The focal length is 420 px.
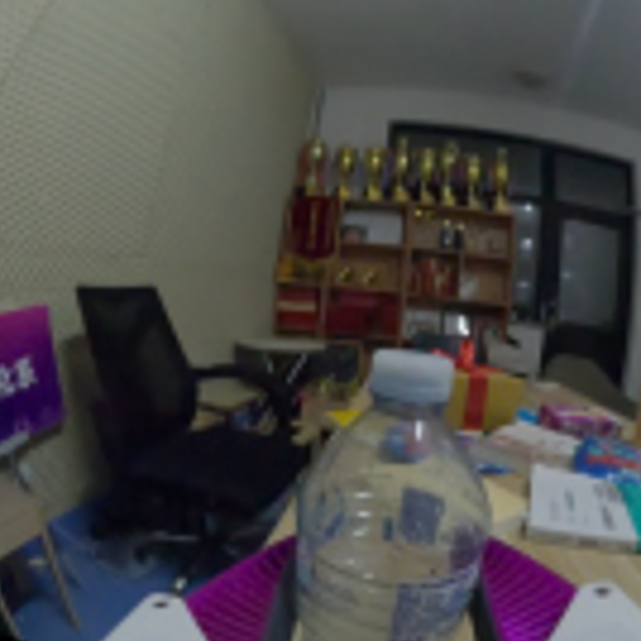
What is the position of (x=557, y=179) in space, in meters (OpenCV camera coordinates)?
(2.108, -1.388, 3.263)

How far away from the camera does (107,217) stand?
152.6 centimetres

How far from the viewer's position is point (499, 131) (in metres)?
3.327

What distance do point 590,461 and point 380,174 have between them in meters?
3.208

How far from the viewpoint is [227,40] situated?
1.956m

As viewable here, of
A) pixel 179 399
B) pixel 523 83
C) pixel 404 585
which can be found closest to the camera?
pixel 404 585

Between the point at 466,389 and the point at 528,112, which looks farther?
the point at 528,112

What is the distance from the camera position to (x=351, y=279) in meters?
3.442

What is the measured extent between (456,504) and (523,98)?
4174 millimetres

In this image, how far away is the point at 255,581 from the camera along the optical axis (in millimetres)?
104

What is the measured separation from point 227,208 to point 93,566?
2058mm

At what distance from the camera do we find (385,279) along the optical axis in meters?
3.402

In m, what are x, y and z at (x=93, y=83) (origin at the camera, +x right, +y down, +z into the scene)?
(-0.902, -0.932, 1.200)

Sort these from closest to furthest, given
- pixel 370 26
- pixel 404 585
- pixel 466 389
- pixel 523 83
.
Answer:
pixel 404 585 < pixel 466 389 < pixel 370 26 < pixel 523 83

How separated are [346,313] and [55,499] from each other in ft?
8.398

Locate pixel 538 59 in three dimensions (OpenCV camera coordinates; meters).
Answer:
(1.567, -2.138, 2.452)

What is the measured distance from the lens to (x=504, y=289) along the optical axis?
3.191 metres

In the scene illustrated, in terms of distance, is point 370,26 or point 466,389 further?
point 370,26

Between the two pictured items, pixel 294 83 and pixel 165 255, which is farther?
pixel 294 83

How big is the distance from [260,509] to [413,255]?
2.686m

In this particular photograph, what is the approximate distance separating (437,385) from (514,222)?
3466 millimetres

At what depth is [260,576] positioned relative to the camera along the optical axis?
0.107 m

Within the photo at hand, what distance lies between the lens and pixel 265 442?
4.994ft
